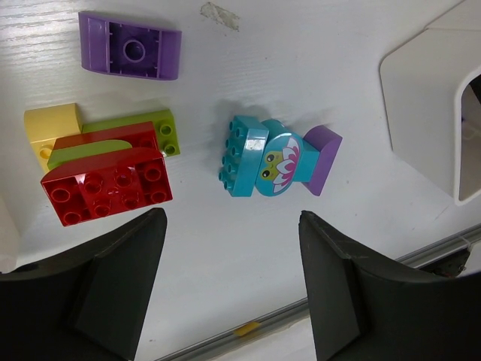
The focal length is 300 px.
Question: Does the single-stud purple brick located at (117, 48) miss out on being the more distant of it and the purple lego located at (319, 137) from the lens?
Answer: Yes.

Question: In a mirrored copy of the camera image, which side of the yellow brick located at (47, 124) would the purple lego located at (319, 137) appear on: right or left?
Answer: Left.

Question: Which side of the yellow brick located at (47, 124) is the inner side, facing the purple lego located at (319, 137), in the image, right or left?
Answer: Right.

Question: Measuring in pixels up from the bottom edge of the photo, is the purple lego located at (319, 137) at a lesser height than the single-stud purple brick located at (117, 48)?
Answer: Yes.

